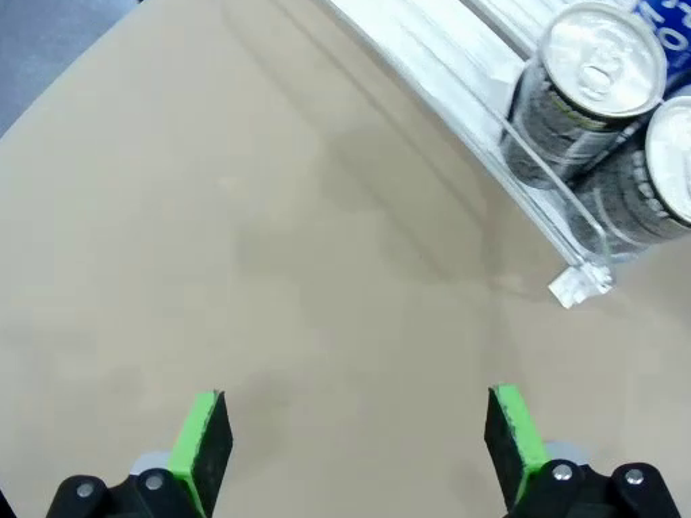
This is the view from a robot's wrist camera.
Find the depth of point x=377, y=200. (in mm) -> Approximately 291mm
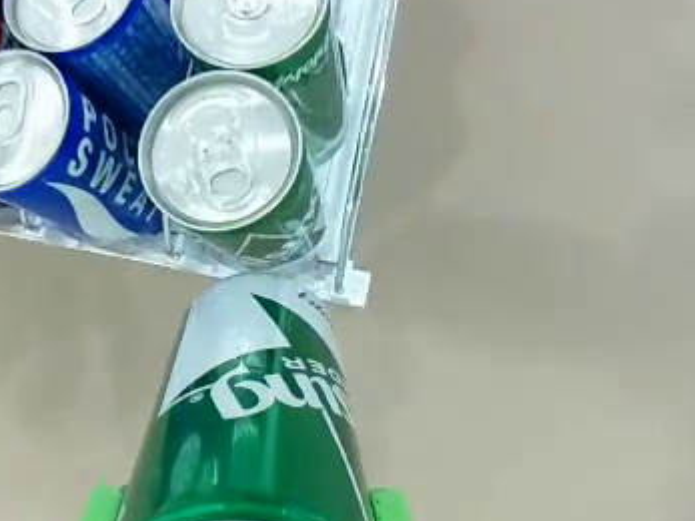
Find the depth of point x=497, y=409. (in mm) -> Approximately 343mm
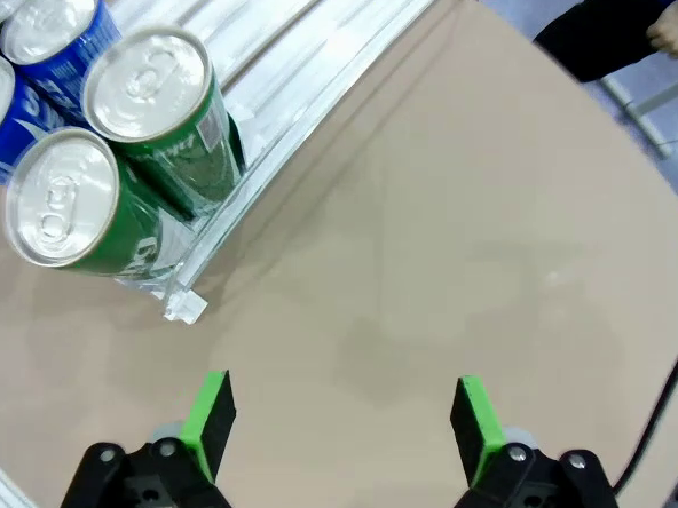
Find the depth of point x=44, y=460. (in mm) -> Approximately 234mm
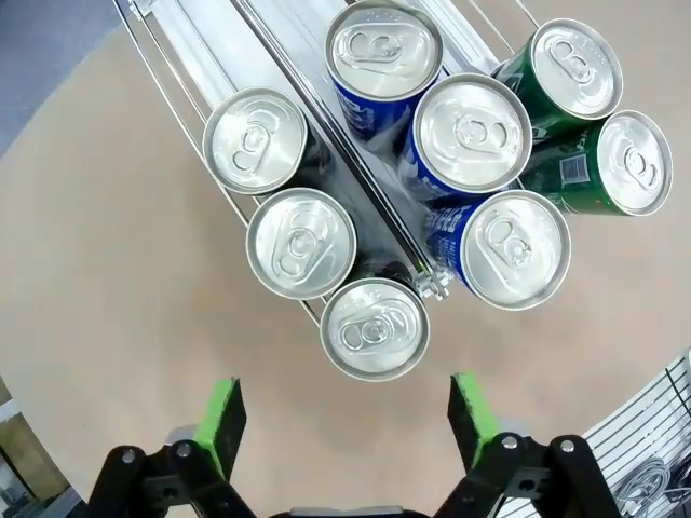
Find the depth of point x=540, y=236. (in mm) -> Approximately 155mm
